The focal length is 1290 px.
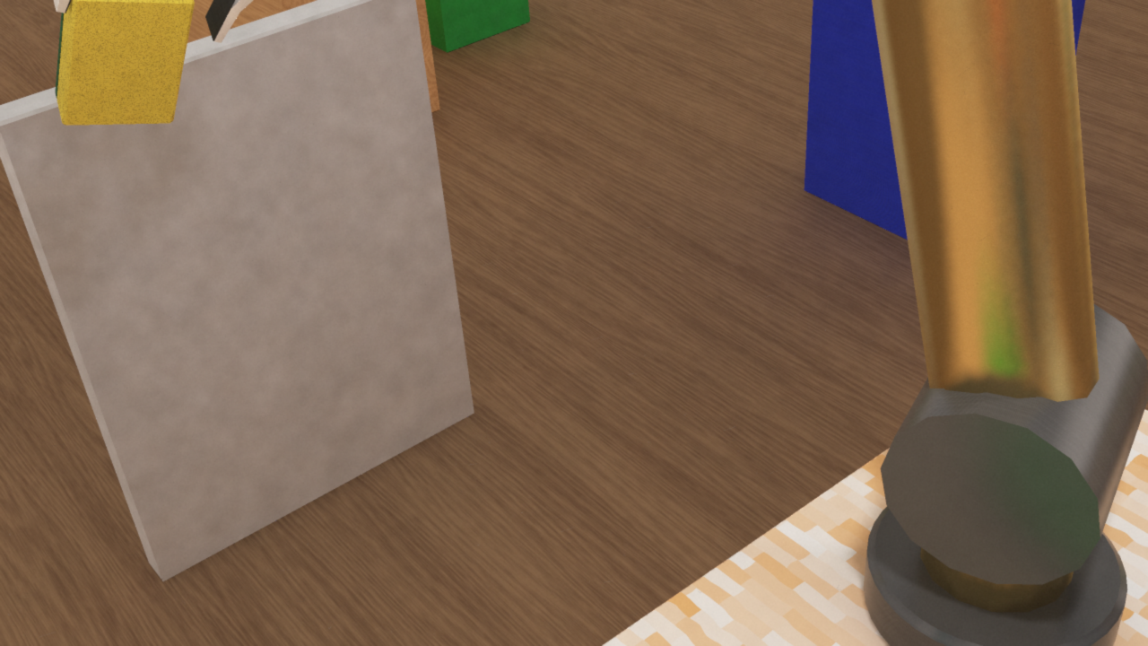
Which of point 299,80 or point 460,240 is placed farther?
point 460,240

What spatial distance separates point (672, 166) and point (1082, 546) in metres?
2.372

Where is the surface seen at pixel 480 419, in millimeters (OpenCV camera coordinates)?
(-162, 167, 2229)

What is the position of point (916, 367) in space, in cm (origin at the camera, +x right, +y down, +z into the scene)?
(60.1, 7.8, 226.9)

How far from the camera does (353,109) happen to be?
1.812 metres

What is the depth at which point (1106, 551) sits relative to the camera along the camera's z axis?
26.54 inches

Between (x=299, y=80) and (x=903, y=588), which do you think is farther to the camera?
(x=299, y=80)

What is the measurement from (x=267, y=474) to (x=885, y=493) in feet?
5.002

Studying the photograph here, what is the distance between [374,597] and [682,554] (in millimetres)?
464

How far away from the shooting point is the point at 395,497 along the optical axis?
208.4cm

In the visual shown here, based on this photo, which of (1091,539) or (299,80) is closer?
(1091,539)

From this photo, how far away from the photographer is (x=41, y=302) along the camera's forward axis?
261.5 centimetres

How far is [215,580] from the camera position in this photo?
1.960m

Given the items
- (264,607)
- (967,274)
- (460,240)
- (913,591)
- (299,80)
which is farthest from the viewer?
(460,240)

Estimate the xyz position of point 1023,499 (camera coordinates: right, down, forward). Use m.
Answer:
(0.201, 0.079, 0.577)

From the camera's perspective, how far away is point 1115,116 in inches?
116.59

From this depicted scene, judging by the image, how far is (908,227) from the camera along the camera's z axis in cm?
56.8

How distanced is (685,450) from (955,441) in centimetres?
155.9

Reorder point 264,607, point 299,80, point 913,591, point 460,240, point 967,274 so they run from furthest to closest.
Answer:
point 460,240 > point 264,607 > point 299,80 > point 913,591 > point 967,274

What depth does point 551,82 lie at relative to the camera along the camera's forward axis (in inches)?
129.82

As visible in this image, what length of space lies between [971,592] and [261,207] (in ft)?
4.381

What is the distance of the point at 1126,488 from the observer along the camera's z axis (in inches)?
29.89

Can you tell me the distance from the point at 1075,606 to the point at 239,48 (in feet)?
4.328
